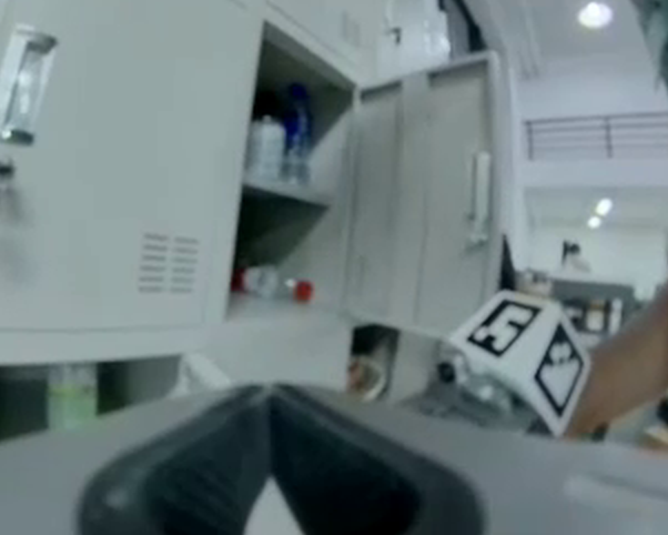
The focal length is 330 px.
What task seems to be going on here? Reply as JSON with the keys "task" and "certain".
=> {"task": "handling items at a storage cabinet with a gripper", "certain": false}
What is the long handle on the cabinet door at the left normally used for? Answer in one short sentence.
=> It is used for pulling the cabinet door open or closed.
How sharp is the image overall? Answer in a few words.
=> Blurry and soft throughout.
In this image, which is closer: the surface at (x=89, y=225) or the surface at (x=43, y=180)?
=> surface at (x=43, y=180)
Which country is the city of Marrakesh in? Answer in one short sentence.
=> Marrakesh is in Morocco.
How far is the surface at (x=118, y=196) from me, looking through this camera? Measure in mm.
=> 268
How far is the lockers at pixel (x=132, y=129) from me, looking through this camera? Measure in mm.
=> 266
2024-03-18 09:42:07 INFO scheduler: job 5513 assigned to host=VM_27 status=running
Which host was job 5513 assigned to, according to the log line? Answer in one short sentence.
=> Job 5513 was assigned to host VM_27.
